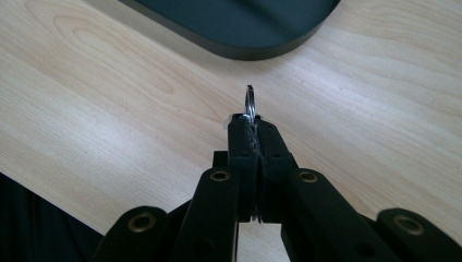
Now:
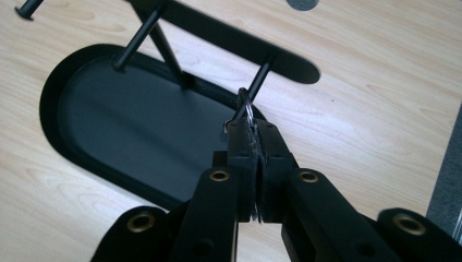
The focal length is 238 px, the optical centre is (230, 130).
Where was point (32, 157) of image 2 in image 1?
out of view
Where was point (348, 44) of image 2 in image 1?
out of view
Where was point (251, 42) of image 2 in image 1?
moved
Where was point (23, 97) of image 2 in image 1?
out of view
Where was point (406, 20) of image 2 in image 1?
out of view
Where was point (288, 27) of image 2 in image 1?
out of view
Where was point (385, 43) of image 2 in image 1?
out of view
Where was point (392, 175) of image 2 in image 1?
out of view
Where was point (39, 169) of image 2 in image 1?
out of view
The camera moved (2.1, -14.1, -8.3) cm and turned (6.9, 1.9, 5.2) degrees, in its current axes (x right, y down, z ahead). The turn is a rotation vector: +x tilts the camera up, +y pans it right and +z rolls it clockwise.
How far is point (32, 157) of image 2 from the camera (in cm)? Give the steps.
In image 1: out of view, so can't triangulate
Depth by eye ≈ 30.2 cm
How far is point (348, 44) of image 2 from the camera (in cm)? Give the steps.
In image 1: out of view, so can't triangulate
Depth by eye ≈ 32.3 cm
